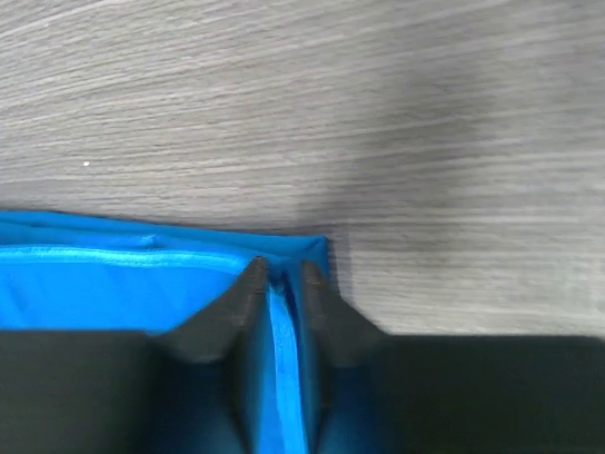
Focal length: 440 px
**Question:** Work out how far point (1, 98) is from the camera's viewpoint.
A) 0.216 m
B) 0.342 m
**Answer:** A

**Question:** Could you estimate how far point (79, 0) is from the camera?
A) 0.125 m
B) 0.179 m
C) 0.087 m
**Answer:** B

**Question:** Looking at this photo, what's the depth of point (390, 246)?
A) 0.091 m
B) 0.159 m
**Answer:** B

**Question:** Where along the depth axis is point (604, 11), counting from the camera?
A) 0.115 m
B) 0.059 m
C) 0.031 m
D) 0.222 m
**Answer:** A

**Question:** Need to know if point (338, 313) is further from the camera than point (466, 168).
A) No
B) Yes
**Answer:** A

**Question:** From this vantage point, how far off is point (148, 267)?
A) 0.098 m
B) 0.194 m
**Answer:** B

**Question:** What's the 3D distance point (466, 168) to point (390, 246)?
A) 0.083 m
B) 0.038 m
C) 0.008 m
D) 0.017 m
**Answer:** B

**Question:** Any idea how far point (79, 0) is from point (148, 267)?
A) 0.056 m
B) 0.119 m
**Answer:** B

